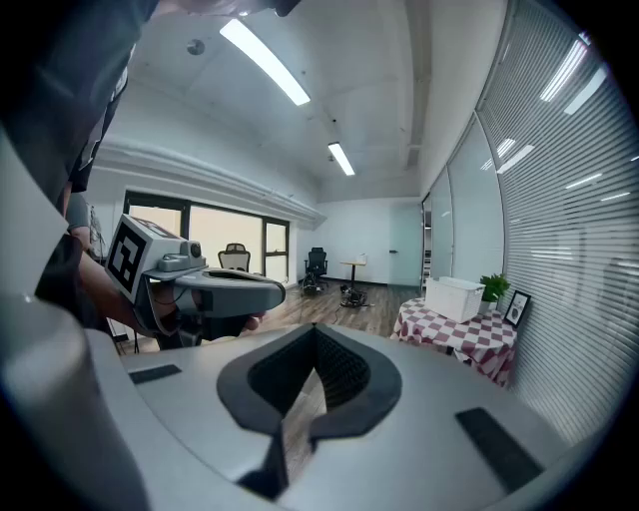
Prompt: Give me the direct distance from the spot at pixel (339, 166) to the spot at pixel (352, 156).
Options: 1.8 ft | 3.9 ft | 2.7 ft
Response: 1.8 ft

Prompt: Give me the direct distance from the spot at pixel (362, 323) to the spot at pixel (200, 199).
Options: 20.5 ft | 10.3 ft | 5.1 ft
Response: 10.3 ft

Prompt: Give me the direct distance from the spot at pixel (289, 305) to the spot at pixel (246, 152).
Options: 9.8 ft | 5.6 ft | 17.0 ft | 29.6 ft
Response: 9.8 ft

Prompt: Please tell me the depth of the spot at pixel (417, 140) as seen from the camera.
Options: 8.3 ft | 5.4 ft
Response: 8.3 ft

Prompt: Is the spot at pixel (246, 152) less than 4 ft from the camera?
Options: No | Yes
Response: No

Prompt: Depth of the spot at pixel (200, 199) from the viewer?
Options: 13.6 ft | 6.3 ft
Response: 6.3 ft

